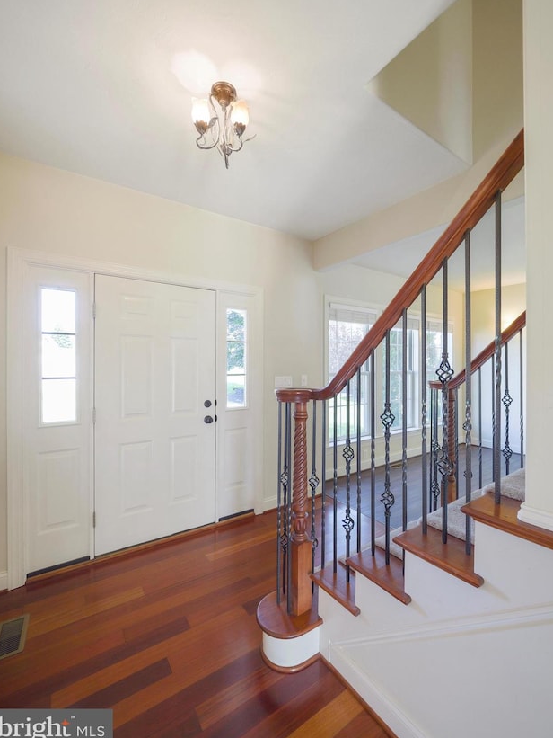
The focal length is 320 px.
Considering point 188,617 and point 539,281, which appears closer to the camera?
point 539,281

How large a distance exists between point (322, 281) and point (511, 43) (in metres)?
2.24

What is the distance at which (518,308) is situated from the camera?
201 inches

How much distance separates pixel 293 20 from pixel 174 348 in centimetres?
202

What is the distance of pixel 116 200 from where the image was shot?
2.35 m

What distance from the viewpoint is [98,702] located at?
1340 millimetres

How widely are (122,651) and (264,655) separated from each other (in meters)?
0.69

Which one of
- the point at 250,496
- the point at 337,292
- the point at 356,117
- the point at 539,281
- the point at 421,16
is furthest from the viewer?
the point at 337,292

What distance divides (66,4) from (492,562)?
7.74 ft

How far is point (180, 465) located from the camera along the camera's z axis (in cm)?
267

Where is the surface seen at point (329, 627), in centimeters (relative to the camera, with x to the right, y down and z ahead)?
(24, 120, 152)

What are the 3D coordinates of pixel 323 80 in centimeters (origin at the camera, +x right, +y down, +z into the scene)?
(22, -134, 150)

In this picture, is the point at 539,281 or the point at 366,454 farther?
the point at 366,454

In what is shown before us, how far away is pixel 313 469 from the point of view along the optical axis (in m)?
1.57

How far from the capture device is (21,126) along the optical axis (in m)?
1.76

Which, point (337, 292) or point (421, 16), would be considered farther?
point (337, 292)

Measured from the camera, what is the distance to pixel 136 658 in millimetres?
1549

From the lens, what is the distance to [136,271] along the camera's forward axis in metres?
2.43

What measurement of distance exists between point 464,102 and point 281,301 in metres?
1.95

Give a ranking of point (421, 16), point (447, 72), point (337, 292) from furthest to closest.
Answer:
point (337, 292)
point (447, 72)
point (421, 16)

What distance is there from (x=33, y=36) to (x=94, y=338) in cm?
153

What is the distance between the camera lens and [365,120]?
174 centimetres

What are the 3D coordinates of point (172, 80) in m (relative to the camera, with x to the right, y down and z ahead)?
(-0.48, -1.33, 1.48)
